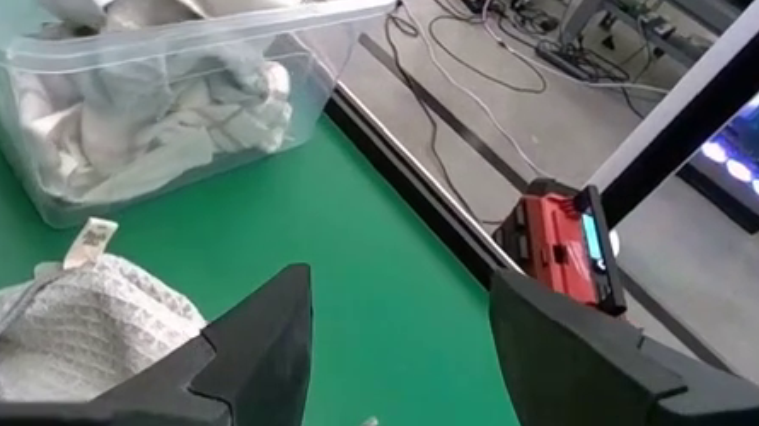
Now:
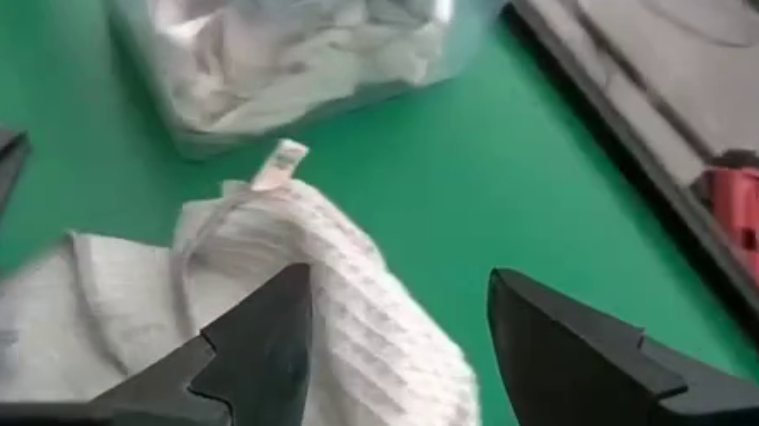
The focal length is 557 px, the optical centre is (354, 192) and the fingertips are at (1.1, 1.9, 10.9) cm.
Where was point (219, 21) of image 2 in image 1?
[76, 113]
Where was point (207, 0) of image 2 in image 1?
[65, 94]
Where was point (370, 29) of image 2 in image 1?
[214, 109]
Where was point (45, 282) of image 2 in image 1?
out of view
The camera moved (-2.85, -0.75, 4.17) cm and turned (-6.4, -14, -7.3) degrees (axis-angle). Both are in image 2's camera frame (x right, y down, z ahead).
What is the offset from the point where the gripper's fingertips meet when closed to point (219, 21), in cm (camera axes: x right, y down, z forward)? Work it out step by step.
In image 1: (76, 113)
Lens distortion: too large to triangulate
Estimated depth ≈ 23.3 cm
Right of the camera = (x - centre x) · depth / focal length = (219 - 354) · 23.3 / 557 = -5.6 cm
Down from the camera = (y - centre y) · depth / focal length = (21 - 192) · 23.3 / 557 = -7.2 cm
Offset = (right, down, depth) - fingertips = (-5.6, -7.2, 23.3) - (1.1, 1.9, 10.9) = (-6.7, -9.1, 12.4) cm
Is that point where the fingertips would close? no
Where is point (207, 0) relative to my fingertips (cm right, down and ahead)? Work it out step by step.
In image 1: (65, 94)
Lens distortion: too large to triangulate
Estimated depth ≈ 21.9 cm
Right of the camera = (x - centre x) · depth / focal length = (207 - 354) · 21.9 / 557 = -5.8 cm
Down from the camera = (y - centre y) · depth / focal length = (0 - 192) · 21.9 / 557 = -7.5 cm
Offset = (right, down, depth) - fingertips = (-5.8, -7.5, 21.9) - (1.1, 1.9, 10.9) = (-6.9, -9.4, 11.0) cm
Is that point where the fingertips would close? no
